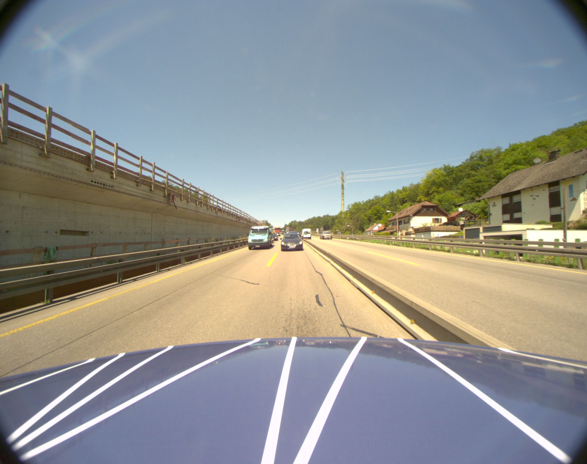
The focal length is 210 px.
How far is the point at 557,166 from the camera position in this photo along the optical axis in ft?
97.1

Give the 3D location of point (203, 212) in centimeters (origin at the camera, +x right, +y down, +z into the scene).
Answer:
(-895, -211, 2024)

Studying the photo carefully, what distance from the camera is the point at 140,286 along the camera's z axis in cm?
695

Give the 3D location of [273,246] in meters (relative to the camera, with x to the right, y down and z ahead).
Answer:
(-2.60, 1.43, 24.89)

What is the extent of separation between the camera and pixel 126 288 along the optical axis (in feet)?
22.2

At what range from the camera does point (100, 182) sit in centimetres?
916

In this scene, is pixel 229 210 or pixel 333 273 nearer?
pixel 333 273

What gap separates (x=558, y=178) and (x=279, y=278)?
40831mm

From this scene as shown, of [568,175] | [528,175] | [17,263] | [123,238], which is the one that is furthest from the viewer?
[528,175]

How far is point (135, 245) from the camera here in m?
10.5

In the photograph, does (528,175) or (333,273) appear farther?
(528,175)

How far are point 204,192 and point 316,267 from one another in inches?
604

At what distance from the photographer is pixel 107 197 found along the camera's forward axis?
9791 millimetres

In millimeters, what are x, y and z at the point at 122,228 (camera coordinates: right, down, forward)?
(-9737, -355, 11664)

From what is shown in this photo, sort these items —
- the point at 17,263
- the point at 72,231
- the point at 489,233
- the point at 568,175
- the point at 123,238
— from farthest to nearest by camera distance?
the point at 568,175 → the point at 489,233 → the point at 123,238 → the point at 72,231 → the point at 17,263

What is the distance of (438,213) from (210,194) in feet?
176

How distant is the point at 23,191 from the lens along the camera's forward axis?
7.11m

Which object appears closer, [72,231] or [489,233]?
[72,231]

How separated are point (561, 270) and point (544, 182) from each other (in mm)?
32651

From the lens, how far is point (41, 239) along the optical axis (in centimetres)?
787

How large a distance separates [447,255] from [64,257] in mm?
19147

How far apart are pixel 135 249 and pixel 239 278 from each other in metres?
9.16

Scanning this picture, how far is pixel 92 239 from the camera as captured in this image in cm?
994
